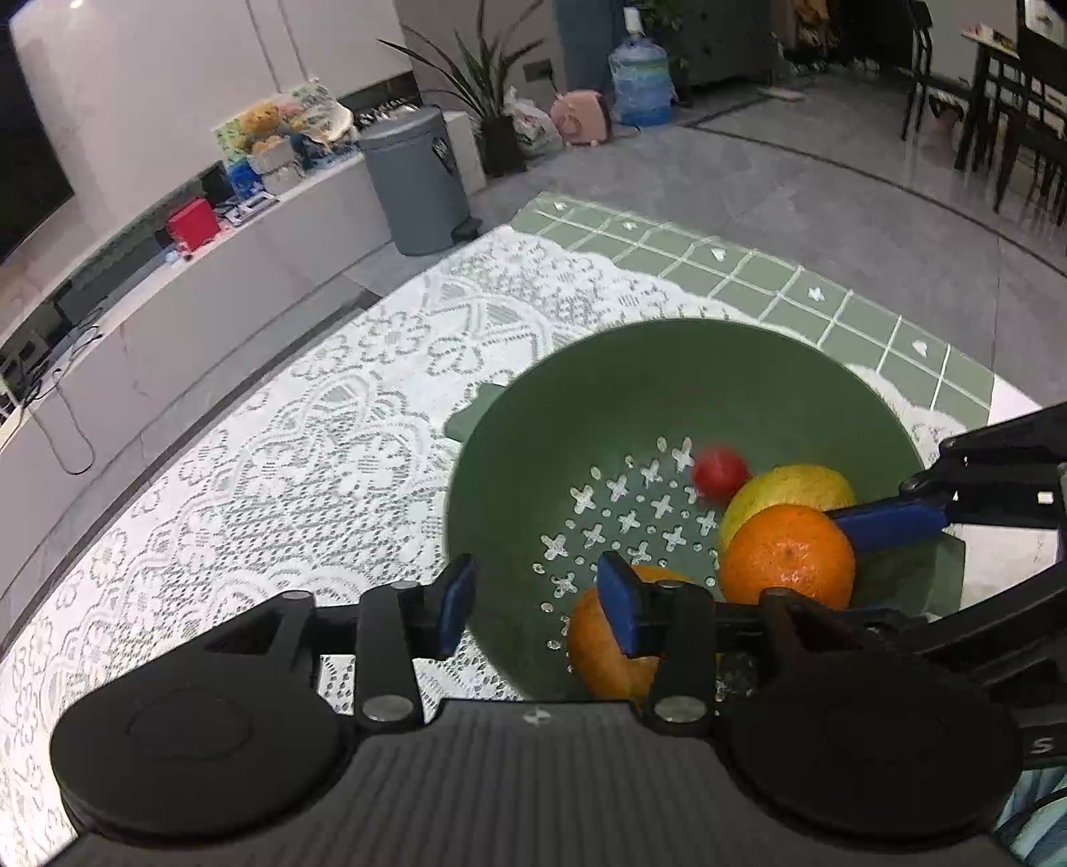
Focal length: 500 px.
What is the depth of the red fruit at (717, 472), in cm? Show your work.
Physical size ≈ 2.8 cm
Opposite edges: (700, 492), (737, 451)
Apparent size = √((737 − 700)² + (492 − 451)²) = 55 px
Depth = focal length × physical size ÷ apparent size = 500 × 2.8 ÷ 55 = 25.5 cm
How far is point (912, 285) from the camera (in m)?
0.968
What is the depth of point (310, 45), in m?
1.088
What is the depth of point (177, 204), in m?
1.113
